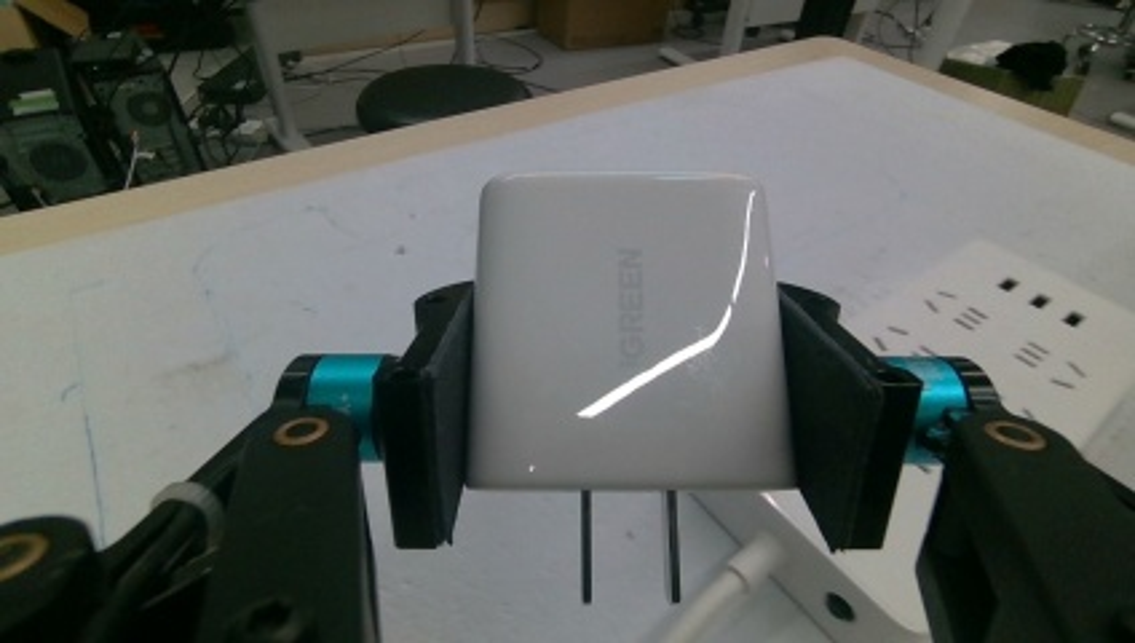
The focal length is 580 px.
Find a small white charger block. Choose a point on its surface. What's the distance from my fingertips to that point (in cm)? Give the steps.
Where the fingertips would meet: at (617, 360), depth: about 11.4 cm
Small white charger block: at (633, 395), depth: about 8.6 cm
Forward = object depth - fingertip depth = 8.6 - 11.4 = -2.8 cm
Right of the fingertips: about 0.0 cm
Down from the fingertips: about 0.3 cm
Straight-line distance = sqrt(forward^2 + right^2 + down^2) = sqrt((-2.8)^2 + 0.0^2 + 0.3^2) = 2.8 cm
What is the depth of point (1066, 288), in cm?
27.0
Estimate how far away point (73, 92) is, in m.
1.132
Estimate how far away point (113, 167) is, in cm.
124.2
